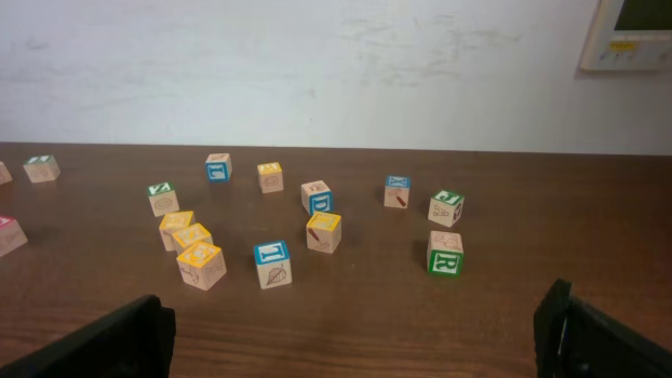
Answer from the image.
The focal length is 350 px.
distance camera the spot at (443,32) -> 52.9 cm
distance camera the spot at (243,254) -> 37.9 cm
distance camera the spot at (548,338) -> 8.7 cm
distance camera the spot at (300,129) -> 62.3 cm
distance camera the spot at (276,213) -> 45.0 cm
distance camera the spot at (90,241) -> 40.0 cm
